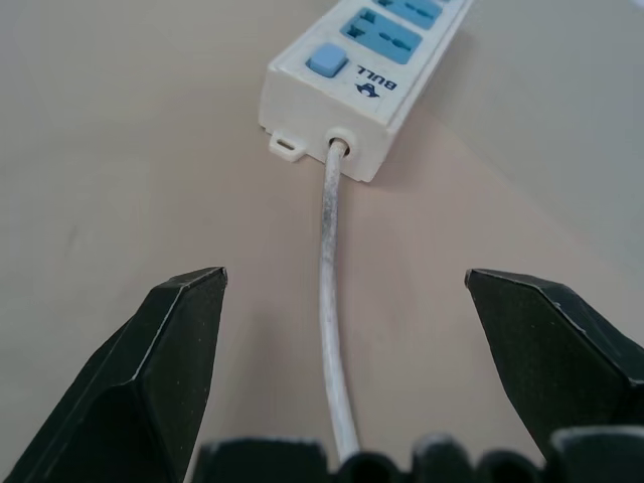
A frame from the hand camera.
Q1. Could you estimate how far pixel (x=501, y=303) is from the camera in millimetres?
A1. 87 mm

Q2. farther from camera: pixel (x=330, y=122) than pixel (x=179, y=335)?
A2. yes

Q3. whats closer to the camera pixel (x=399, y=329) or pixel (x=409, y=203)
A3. pixel (x=399, y=329)

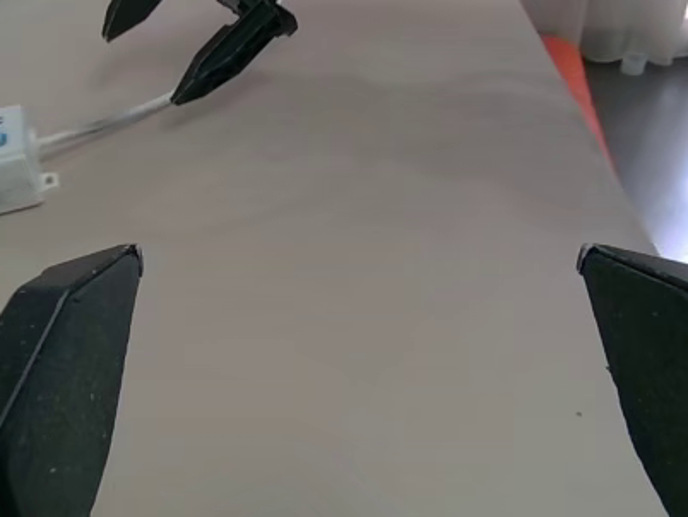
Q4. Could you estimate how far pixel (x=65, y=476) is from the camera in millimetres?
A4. 72 mm

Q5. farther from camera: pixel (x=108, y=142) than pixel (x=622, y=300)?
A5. yes

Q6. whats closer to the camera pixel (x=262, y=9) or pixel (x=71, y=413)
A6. pixel (x=71, y=413)

